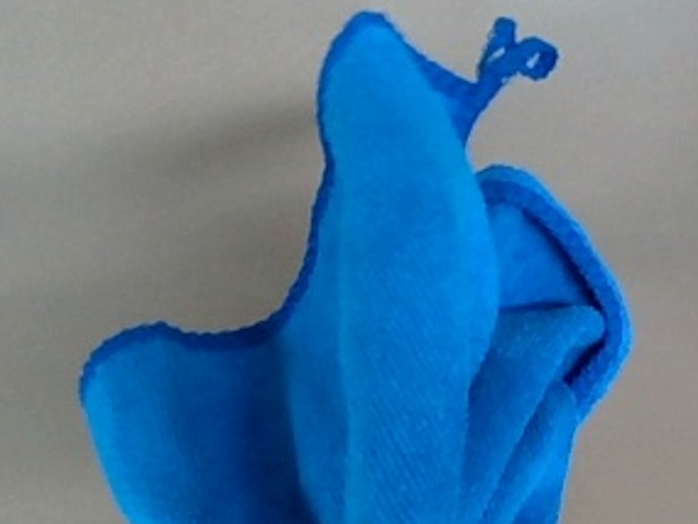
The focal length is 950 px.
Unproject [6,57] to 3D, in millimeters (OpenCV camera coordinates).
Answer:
(-139, -83, 410)

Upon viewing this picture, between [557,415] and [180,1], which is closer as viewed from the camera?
[557,415]

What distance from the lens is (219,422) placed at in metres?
0.19

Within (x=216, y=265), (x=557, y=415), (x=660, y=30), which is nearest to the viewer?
(x=557, y=415)

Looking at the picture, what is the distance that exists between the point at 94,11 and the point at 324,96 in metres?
0.23

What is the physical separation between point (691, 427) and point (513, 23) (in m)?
0.21

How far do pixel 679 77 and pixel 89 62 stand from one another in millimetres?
246

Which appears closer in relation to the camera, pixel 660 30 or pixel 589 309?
pixel 589 309

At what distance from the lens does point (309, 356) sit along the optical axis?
7.47 inches

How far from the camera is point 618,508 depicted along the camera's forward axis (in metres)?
0.45

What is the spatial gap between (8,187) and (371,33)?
27.1cm

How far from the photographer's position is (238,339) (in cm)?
20.4

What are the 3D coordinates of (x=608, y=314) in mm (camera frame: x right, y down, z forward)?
(62, 13, 221)

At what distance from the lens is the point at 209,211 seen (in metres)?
0.42

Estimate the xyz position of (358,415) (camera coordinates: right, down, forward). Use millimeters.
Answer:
(2, 25, 154)

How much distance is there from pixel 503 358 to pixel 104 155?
0.855 feet

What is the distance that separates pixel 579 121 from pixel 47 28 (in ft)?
0.73

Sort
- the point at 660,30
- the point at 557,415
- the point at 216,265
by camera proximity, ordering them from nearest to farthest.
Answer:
1. the point at 557,415
2. the point at 660,30
3. the point at 216,265

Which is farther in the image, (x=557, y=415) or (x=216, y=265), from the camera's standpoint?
(x=216, y=265)

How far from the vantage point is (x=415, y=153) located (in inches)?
6.87

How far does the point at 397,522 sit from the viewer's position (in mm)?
144

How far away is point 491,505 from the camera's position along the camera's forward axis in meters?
0.19

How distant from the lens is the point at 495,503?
0.19m
